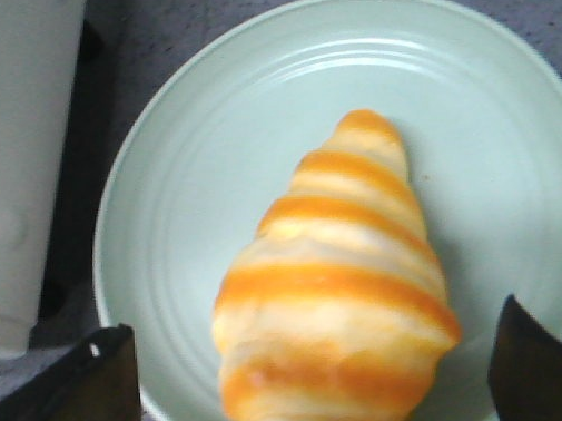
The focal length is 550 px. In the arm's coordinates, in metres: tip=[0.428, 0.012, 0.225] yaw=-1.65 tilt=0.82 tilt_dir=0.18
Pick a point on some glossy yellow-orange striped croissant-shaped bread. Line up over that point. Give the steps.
Glossy yellow-orange striped croissant-shaped bread: pixel (332, 315)
Where the gripper would land: (359, 390)
Error right in the picture ≈ -0.006 m
Error up in the picture ≈ 0.021 m
Picture right, in the arm's axes = (cos(yaw), sin(yaw)) = (cos(-1.65), sin(-1.65)) = (-0.079, -0.997)
Picture up, in the arm's axes = (-sin(yaw), cos(yaw)) = (0.997, -0.079)
Move = error right × picture right + error up × picture up = -0.006 × (-0.079, -0.997) + 0.021 × (0.997, -0.079) = (0.021, 0.004) m
Goal = tip + move = (0.428, 0.012) + (0.021, 0.004) = (0.449, 0.016) m
Distance to move = √(0.021² + 0.004²) = 0.021 m
Lined up to begin with (within 0.02 m)? 0.021 ≥ 0.02, so no
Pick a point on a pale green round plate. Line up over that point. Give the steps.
Pale green round plate: pixel (505, 115)
Where the gripper would land: (359, 390)
Error right in the picture ≈ 0.059 m
Error up in the picture ≈ 0.109 m
Picture right, in the arm's axes = (cos(yaw), sin(yaw)) = (cos(-1.65), sin(-1.65)) = (-0.079, -0.997)
Picture up, in the arm's axes = (-sin(yaw), cos(yaw)) = (0.997, -0.079)
Move = error right × picture right + error up × picture up = 0.059 × (-0.079, -0.997) + 0.109 × (0.997, -0.079) = (0.104, -0.067) m
Goal = tip + move = (0.428, 0.012) + (0.104, -0.067) = (0.532, -0.055) m
Distance to move = √(0.104² + (-0.067)²) = 0.124 m
Lined up to begin with (within 0.02 m)? 0.124 ≥ 0.02, so no
